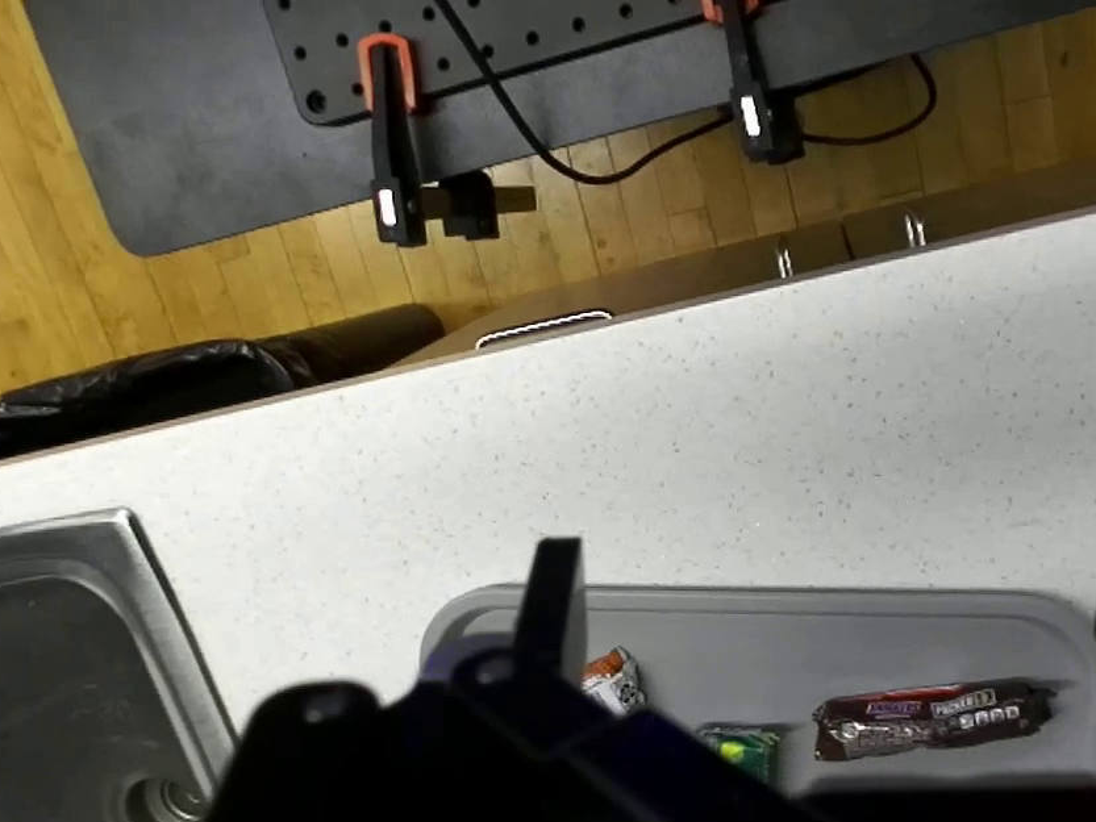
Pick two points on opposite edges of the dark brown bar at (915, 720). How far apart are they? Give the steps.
Real size ~ 13.4 cm
Endpoints: (817, 731), (1051, 705)
Size in pixels = sqrt((1051 - 817)**2 + (731 - 705)**2) = 235 px
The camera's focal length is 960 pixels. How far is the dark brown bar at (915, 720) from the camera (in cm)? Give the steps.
Depth = focal length * real size / size in pixels = 960 * 13.4 / 235 = 54.7 cm
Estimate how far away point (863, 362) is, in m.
0.525
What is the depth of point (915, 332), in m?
0.515
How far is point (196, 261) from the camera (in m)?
1.515
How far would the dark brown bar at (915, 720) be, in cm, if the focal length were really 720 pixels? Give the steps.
Depth = focal length * real size / size in pixels = 720 * 13.4 / 235 = 41.1 cm
